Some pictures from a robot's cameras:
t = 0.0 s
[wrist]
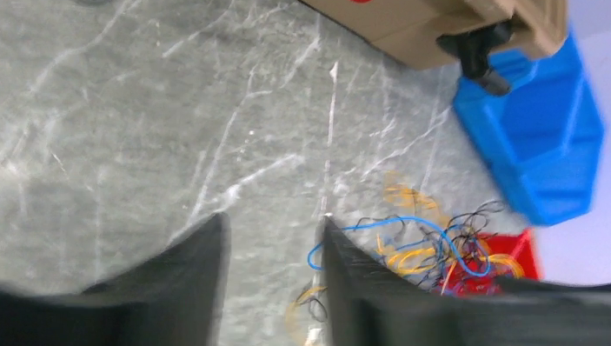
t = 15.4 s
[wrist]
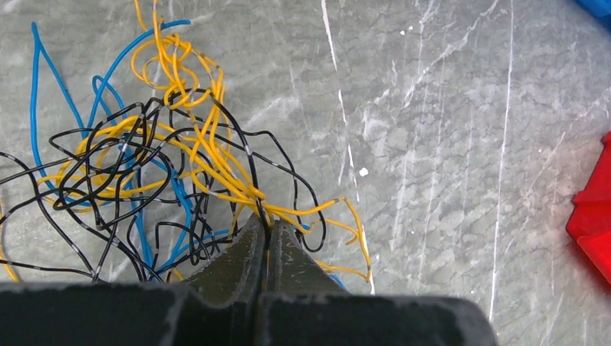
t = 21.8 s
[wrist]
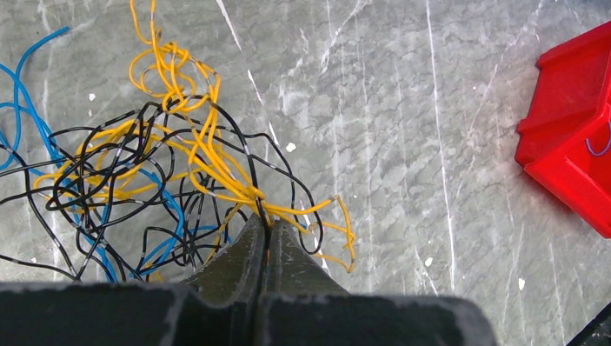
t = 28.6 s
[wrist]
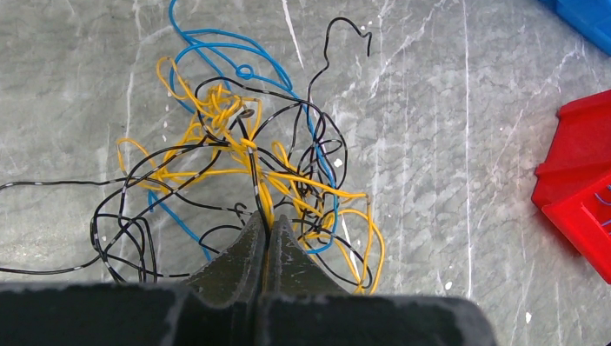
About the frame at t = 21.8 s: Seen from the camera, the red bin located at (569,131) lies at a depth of 31.9 cm.
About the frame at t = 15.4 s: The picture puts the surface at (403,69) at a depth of 30.0 cm.
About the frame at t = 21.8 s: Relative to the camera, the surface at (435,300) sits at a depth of 3.4 cm.
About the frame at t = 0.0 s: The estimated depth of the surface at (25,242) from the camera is 23.9 cm.
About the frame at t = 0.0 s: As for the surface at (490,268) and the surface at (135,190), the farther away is the surface at (490,268).
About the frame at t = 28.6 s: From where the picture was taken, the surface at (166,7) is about 24.0 cm away.
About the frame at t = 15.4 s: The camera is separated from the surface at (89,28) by 20.3 cm.
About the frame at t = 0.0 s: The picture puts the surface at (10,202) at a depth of 23.5 cm.
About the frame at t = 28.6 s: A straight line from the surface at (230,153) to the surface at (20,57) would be 12.7 cm long.
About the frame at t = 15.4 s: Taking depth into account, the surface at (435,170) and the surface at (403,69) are 8.4 cm apart.
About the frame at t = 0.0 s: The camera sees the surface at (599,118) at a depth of 71.8 cm.
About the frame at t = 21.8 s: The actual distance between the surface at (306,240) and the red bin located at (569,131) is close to 24.1 cm.
